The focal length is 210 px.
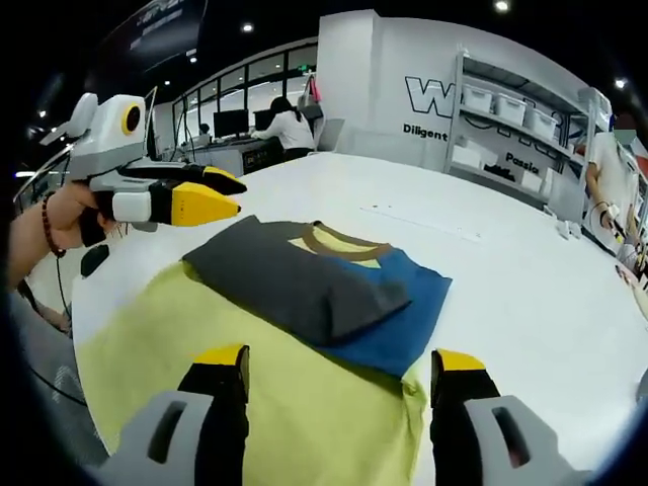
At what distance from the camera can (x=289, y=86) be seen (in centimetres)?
283.1

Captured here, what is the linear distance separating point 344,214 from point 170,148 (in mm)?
5817

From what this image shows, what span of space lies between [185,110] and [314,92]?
174.08 inches

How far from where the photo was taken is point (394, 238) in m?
0.339

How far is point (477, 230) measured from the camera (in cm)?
38.7

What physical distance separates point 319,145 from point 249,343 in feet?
7.782

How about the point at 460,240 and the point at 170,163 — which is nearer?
the point at 170,163

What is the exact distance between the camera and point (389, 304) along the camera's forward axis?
8.48 inches

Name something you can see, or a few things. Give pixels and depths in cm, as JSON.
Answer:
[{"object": "white table", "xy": [506, 274], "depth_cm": 26.7}, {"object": "shirt", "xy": [324, 284], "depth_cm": 24.0}, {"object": "yellow-green template", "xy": [253, 405], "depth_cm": 12.6}]

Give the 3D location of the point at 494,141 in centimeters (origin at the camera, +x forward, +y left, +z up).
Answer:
(168.9, -181.4, 127.8)

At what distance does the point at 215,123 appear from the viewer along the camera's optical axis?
2003 millimetres

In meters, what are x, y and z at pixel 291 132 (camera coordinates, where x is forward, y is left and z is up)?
(1.786, 0.425, 1.158)

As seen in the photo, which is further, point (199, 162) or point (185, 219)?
point (199, 162)

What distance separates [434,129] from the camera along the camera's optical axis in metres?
1.988

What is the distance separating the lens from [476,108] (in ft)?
4.170

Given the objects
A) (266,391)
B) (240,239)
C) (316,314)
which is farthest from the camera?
(240,239)

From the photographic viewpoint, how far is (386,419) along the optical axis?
12.2 cm

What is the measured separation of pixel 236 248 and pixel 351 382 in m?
0.231
